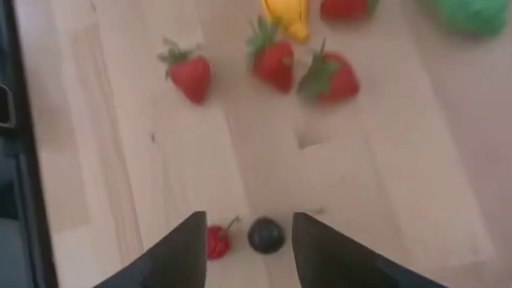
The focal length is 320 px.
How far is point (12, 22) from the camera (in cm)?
33.8
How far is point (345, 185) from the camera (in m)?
0.223
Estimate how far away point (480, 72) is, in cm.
20.5
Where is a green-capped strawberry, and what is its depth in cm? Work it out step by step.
Position in the image: (328, 84)
Edges: (309, 66), (350, 96)
Size in pixels = sqrt((350 - 309)^2 + (96 - 66)^2) = 51 px
Actual size: about 3.5 cm
Depth = focal length * actual size / size in pixels = 320 * 3.5 / 51 = 22.0 cm
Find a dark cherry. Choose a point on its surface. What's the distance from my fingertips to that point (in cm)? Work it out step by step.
Where the fingertips would meet: pixel (255, 230), depth: about 10.9 cm
Dark cherry: pixel (266, 235), depth: about 21.8 cm
Ahead = object depth - fingertip depth = 21.8 - 10.9 = 10.9 cm
Right of the fingertips: about 1.8 cm
Down from the fingertips: about 2.2 cm
Total distance = sqrt(ahead^2 + right^2 + down^2) = sqrt(10.9^2 + 1.8^2 + 2.2^2) = 11.3 cm
